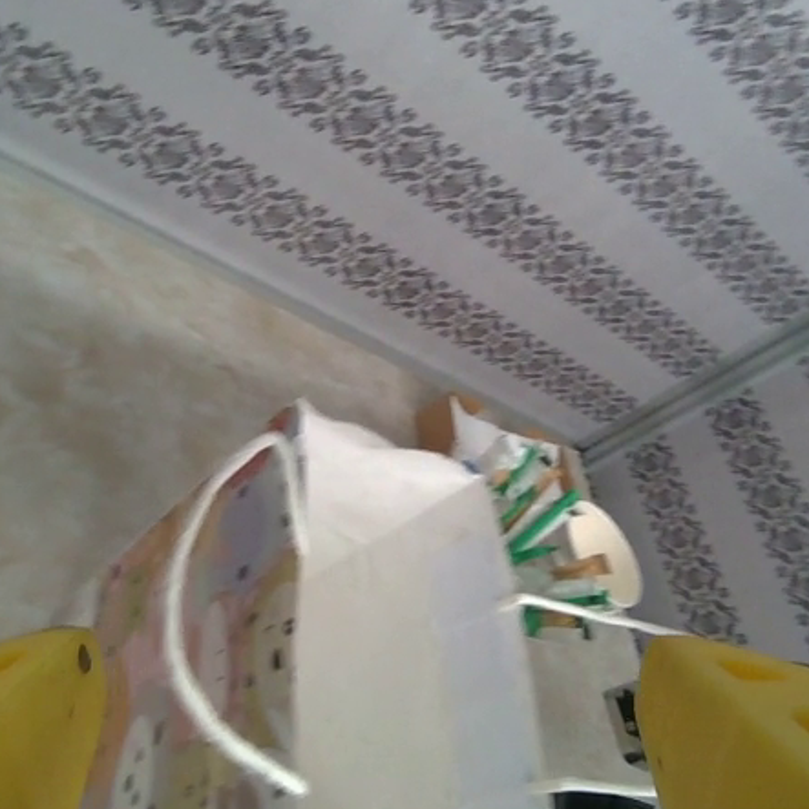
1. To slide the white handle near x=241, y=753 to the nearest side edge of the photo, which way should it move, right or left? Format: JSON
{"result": "left"}
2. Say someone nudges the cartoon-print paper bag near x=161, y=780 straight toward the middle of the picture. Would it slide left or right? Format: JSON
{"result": "right"}
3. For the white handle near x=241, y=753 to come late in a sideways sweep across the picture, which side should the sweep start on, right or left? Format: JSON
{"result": "right"}
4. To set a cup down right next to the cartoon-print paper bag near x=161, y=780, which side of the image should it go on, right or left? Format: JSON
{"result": "left"}
